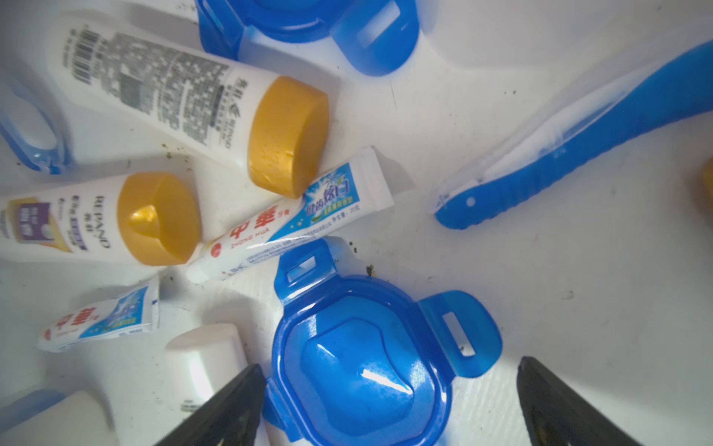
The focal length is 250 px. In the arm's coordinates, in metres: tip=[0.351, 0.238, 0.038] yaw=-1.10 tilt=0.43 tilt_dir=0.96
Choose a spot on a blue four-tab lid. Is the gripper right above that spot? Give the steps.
Blue four-tab lid: pixel (358, 363)
Spot straight below the gripper: (383, 355)
Offset right in the picture: about -0.011 m
Offset up in the picture: about -0.004 m
Picture right, in the arm's axes = (cos(yaw), sin(yaw)) = (cos(-1.10), sin(-1.10)) = (0.454, -0.891)
Picture up, in the arm's axes = (-sin(yaw), cos(yaw)) = (0.891, 0.454)
Move = offset right * picture right + offset up * picture up = -0.011 * (0.454, -0.891) + (-0.004) * (0.891, 0.454) = (-0.009, 0.008) m
Target = tip + move = (0.351, 0.238) + (-0.009, 0.008) = (0.342, 0.246) m
Distance to move = sqrt((-0.009)^2 + 0.008^2) = 0.012 m
Lined up (within 0.02 m)? 0.012 < 0.02, so yes
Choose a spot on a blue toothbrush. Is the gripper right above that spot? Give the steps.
Blue toothbrush: pixel (579, 155)
Spot straight below the gripper: (383, 355)
Offset right in the picture: about 0.066 m
Offset up in the picture: about 0.077 m
Picture right, in the arm's axes = (cos(yaw), sin(yaw)) = (cos(-1.10), sin(-1.10)) = (0.454, -0.891)
Picture up, in the arm's axes = (-sin(yaw), cos(yaw)) = (0.891, 0.454)
Move = offset right * picture right + offset up * picture up = 0.066 * (0.454, -0.891) + 0.077 * (0.891, 0.454) = (0.099, -0.024) m
Target = tip + move = (0.351, 0.238) + (0.099, -0.024) = (0.450, 0.214) m
Distance to move = sqrt(0.099^2 + (-0.024)^2) = 0.102 m
Lined up (within 0.02 m)? 0.102 >= 0.02, so no
